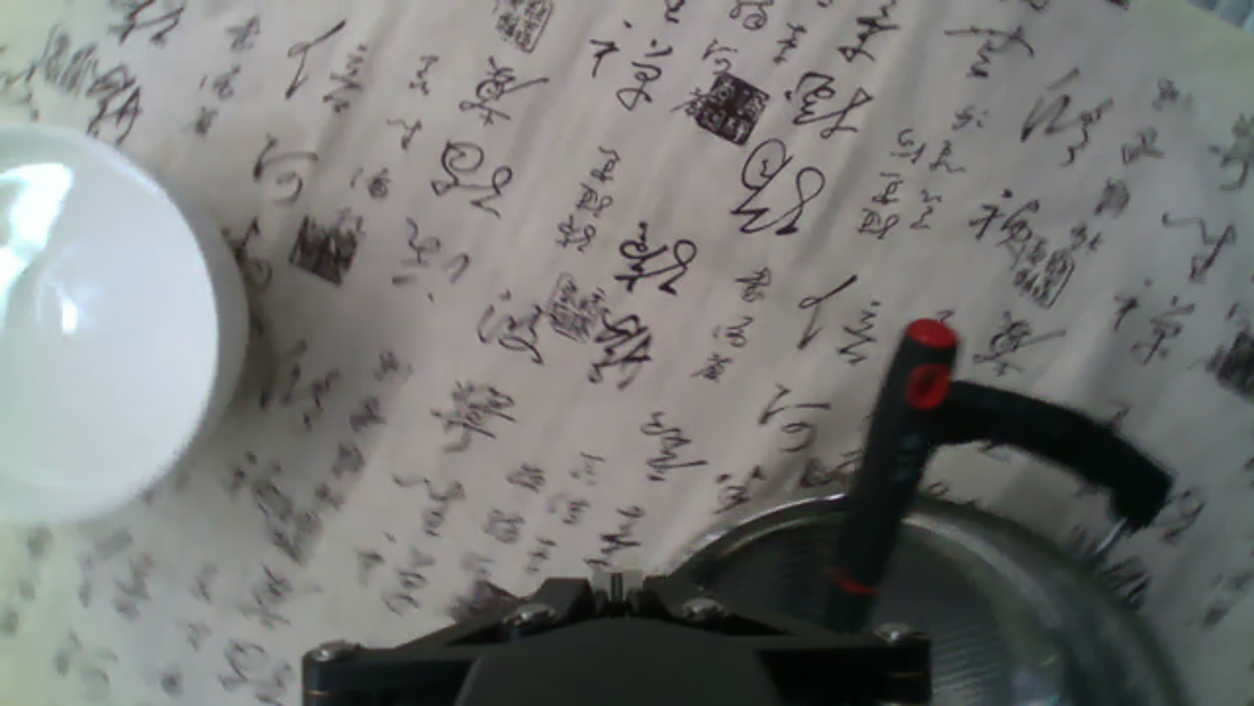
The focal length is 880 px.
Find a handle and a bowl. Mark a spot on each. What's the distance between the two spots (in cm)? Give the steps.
Handle: at (912, 393), depth ≈ 33.1 cm
Bowl: at (124, 310), depth ≈ 47.6 cm
Difference in the image plane ≈ 37.8 cm
Depth difference = 47.6 − 33.1 = 14.5 cm
Distance = √(difference in the image plane² + depth difference²) = √(37.8² + 14.5²) = 40.5 cm
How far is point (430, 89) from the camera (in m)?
0.478
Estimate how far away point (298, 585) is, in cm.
51.0
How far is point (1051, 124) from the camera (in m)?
0.464
